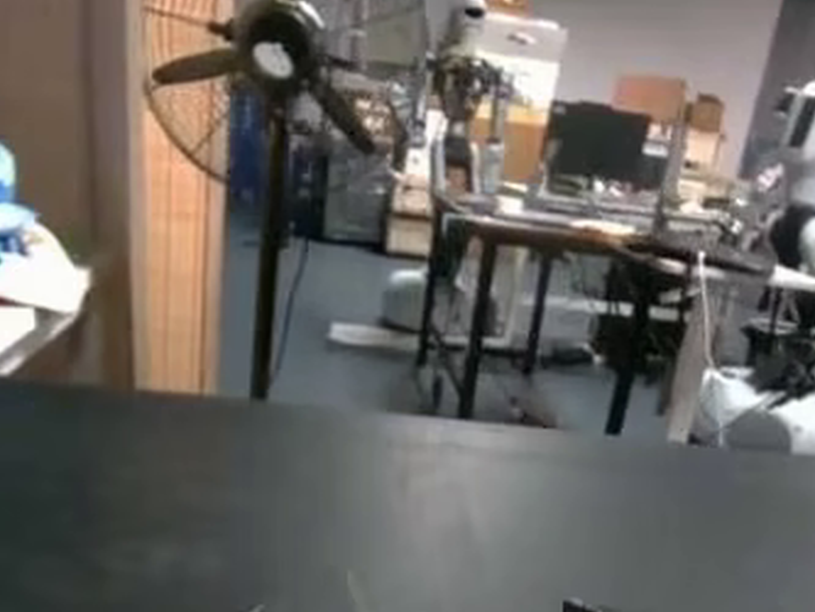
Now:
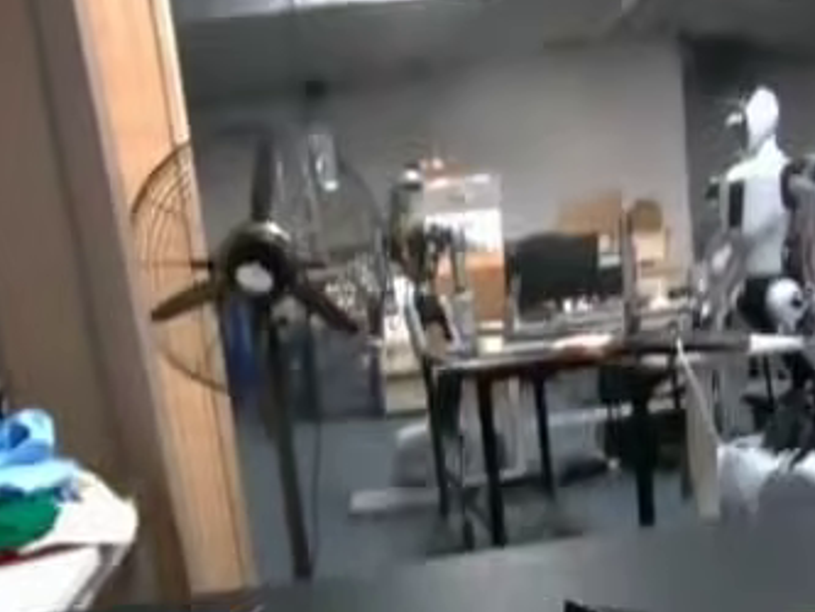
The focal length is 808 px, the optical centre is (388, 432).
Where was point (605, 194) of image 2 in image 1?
[668, 82]
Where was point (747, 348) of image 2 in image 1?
[768, 277]
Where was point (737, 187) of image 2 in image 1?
[812, 104]
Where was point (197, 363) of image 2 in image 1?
[196, 142]
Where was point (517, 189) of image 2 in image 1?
[581, 50]
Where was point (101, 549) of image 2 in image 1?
[39, 313]
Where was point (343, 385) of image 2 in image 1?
[351, 210]
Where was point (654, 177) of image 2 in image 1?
[724, 76]
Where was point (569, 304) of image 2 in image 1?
[600, 186]
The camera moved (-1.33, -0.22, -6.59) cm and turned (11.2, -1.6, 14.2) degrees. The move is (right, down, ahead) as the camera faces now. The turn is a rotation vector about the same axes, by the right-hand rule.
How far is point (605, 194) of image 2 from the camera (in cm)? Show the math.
Same point in image 1: (668, 82)
Lens distortion: small
Without the rotation = (668, 82) rotated by (-11.2, 1.6, -14.2) degrees = (603, 198)
Parallax in y = 198 − 194 = 4 px, too small to triangulate
Depth by eye ≈ 682.2 cm
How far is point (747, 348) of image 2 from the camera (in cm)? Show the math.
Same point in image 1: (768, 277)
Lens distortion: small
Without the rotation = (768, 277) rotated by (-11.2, 1.6, -14.2) degrees = (754, 345)
Parallax in x = 754 − 747 = 7 px, too small to triangulate
Depth by eye ≈ 168.9 cm
